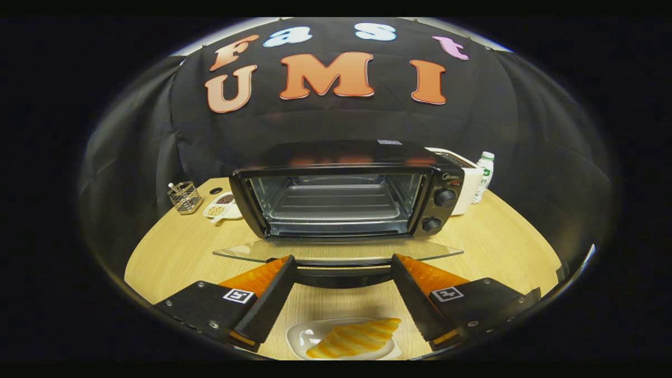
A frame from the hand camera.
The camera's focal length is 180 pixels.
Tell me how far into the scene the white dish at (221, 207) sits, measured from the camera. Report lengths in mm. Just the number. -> 479
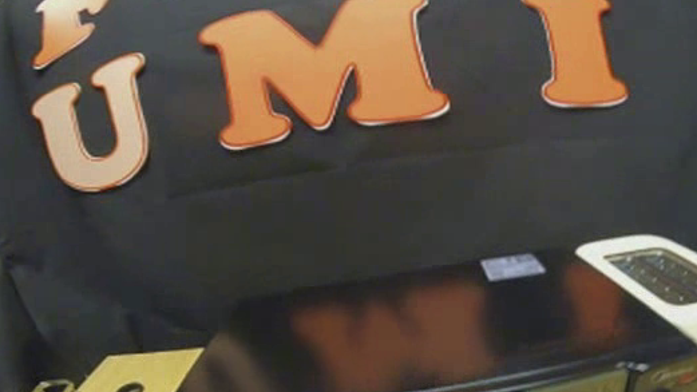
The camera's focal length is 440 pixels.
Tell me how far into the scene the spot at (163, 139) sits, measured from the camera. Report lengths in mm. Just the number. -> 751
